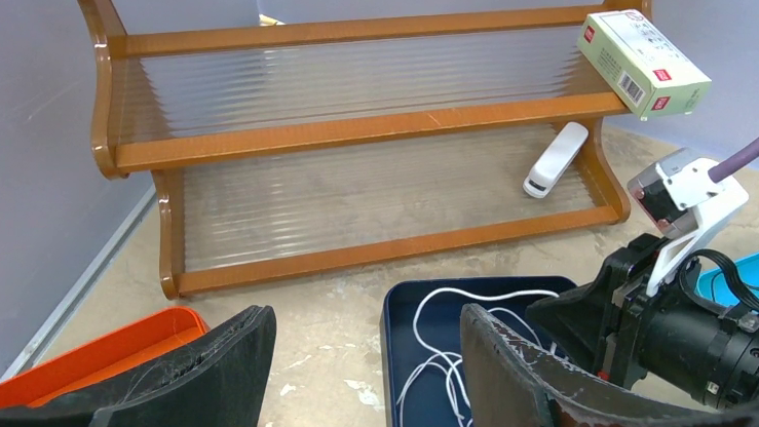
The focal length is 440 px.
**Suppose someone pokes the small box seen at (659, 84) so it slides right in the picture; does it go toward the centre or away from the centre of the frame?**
away from the centre

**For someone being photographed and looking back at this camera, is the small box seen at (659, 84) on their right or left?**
left

